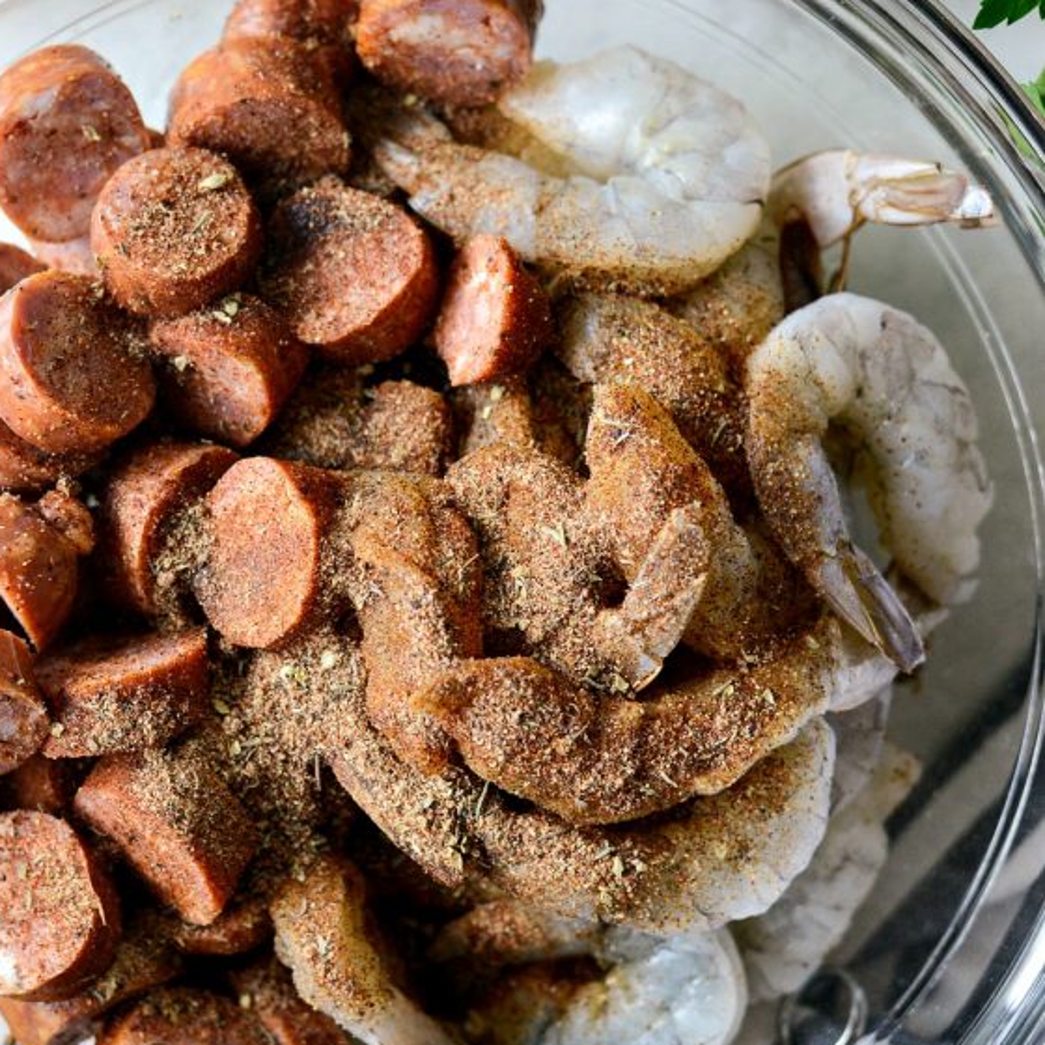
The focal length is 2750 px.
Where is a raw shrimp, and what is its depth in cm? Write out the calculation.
Pixel: (581, 859)
Edge pixels: (349, 795), (808, 855)
Apparent size = √((808 − 349)² + (855 − 795)²) = 463 px
Real size ≈ 7.0 cm
Distance = focal length × real size ÷ apparent size = 2750 × 7.0 ÷ 463 = 41.6 cm
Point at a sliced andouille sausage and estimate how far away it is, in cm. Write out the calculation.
Pixel: (55, 139)
Edge pixels: (27, 234), (81, 47)
Apparent size = √((81 − 27)² + (234 − 47)²) = 195 px
Real size ≈ 3.1 cm
Distance = focal length × real size ÷ apparent size = 2750 × 3.1 ÷ 195 = 43.7 cm
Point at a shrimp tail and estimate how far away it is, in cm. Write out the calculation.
Pixel: (874, 195)
Edge pixels: (769, 193), (991, 200)
Apparent size = √((991 − 769)² + (200 − 193)²) = 222 px
Real size ≈ 3.6 cm
Distance = focal length × real size ÷ apparent size = 2750 × 3.6 ÷ 222 = 44.6 cm
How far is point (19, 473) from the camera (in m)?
0.43
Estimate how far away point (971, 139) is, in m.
0.47
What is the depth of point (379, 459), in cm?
43.0
